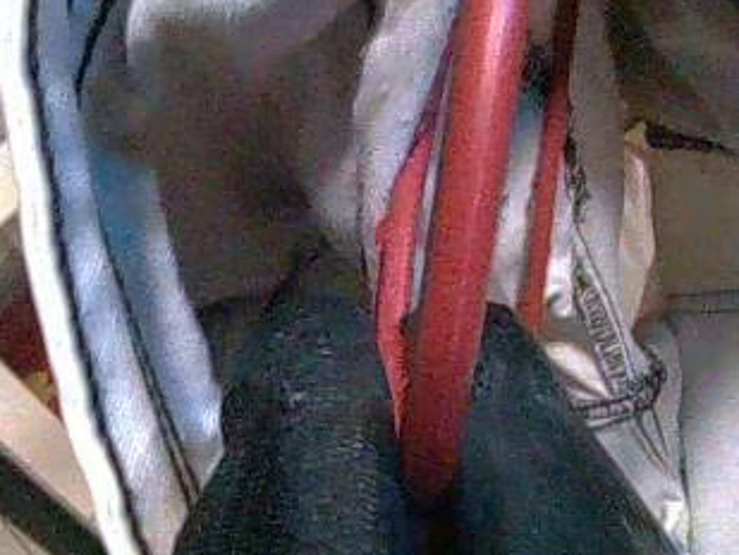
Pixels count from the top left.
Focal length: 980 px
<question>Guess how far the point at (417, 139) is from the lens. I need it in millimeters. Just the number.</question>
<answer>85</answer>
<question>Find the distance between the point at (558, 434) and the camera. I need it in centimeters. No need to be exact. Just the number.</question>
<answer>7</answer>
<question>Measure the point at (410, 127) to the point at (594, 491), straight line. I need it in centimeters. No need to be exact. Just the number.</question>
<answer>4</answer>
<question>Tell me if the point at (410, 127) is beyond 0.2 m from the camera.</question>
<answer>No.</answer>
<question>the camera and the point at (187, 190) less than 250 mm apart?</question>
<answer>Yes.</answer>
